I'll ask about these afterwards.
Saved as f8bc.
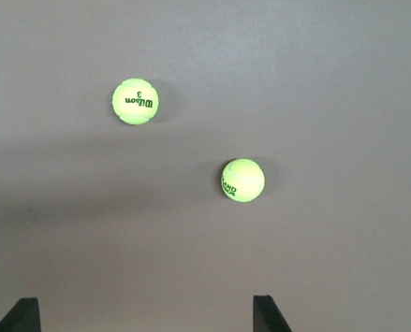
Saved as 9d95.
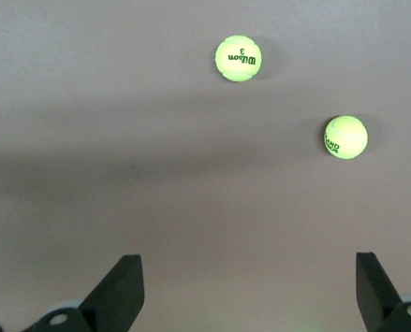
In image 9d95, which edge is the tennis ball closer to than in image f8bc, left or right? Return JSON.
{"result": "right"}
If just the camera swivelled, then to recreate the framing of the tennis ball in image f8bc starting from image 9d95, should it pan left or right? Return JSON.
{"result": "right"}
